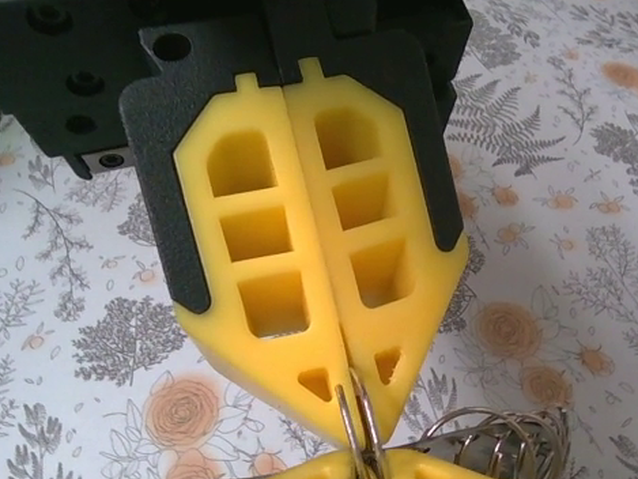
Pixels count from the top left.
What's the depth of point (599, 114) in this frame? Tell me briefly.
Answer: Depth: 45.3 cm.
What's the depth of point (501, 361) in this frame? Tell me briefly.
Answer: Depth: 30.3 cm.
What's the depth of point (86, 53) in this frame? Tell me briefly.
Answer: Depth: 10.2 cm.
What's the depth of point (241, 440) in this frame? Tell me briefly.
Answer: Depth: 27.8 cm.
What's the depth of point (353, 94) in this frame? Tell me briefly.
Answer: Depth: 9.4 cm.
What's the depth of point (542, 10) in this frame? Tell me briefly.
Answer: Depth: 57.2 cm.
